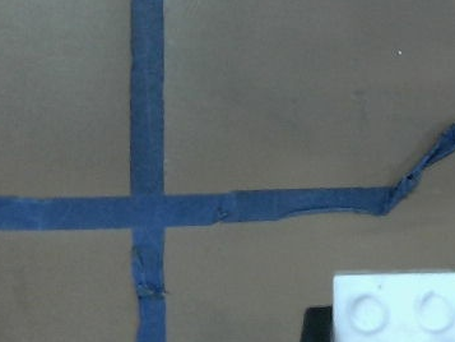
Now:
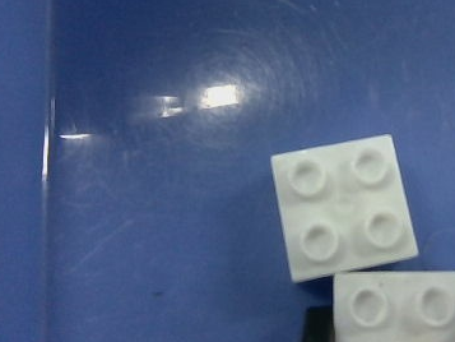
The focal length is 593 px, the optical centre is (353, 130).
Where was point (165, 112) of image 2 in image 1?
out of view
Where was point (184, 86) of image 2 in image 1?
out of view
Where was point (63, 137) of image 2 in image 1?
out of view
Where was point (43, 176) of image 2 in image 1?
out of view
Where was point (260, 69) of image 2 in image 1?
out of view
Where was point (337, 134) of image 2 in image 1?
out of view
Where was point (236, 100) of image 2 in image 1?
out of view
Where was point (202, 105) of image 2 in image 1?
out of view
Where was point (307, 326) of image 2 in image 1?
on the gripper
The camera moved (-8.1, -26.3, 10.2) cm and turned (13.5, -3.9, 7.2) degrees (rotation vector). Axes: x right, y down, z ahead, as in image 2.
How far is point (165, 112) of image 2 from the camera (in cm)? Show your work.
Same point in image 1: out of view, so can't triangulate
Depth ≈ 17.2 cm
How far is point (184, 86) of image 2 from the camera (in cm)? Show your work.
Same point in image 1: out of view, so can't triangulate
Depth ≈ 17.5 cm
